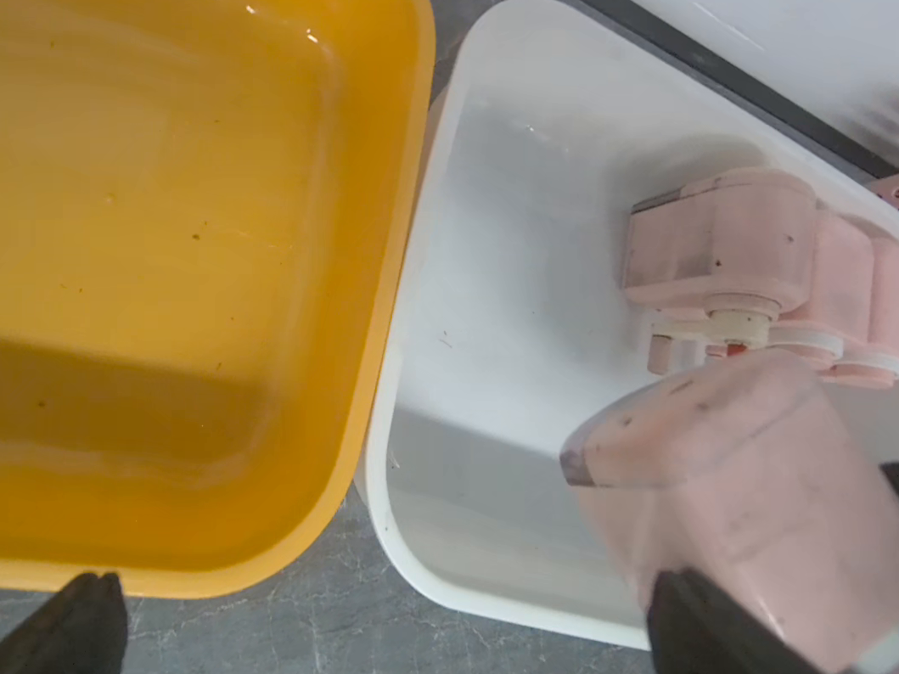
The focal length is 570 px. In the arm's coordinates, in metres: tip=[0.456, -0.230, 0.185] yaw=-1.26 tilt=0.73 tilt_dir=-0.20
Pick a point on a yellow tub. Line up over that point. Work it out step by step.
Yellow tub: at (1, 64)
Where the gripper would land: (225, 454)
Gap right in the picture ≈ -0.095 m
Gap up in the picture ≈ 0.151 m
Picture right, in the arm's axes = (cos(yaw), sin(yaw)) = (cos(-1.26), sin(-1.26)) = (0.306, -0.952)
Picture up, in the arm's axes = (-sin(yaw), cos(yaw)) = (0.952, 0.306)
Move = gap right × picture right + gap up × picture up = -0.095 × (0.306, -0.952) + 0.151 × (0.952, 0.306) = (0.115, 0.137) m
Target = tip + move = (0.456, -0.230) + (0.115, 0.137) = (0.571, -0.093) m
Length of the move = √(0.115² + 0.137²) = 0.179 m
Lined up to begin with (within 0.02 m)? 0.179 ≥ 0.02, so no
